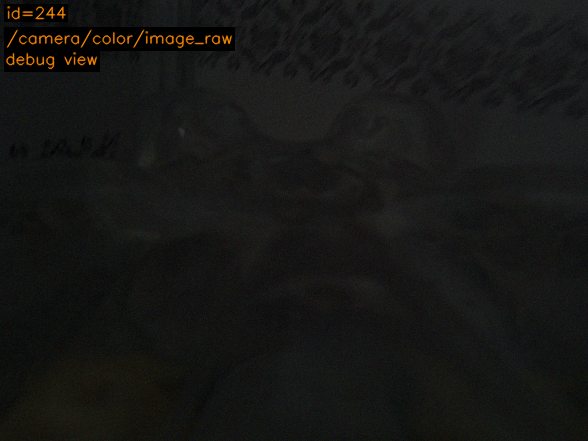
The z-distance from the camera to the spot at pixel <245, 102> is 370 millimetres.
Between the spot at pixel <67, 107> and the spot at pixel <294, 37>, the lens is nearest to the spot at pixel <67, 107>.
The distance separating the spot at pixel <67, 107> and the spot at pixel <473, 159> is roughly 344 millimetres.
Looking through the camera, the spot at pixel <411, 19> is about 300 millimetres away.
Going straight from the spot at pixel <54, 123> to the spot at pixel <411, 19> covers 302 millimetres.
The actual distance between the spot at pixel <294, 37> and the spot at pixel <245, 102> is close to 78 millimetres.
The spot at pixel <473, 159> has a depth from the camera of 318 millimetres.
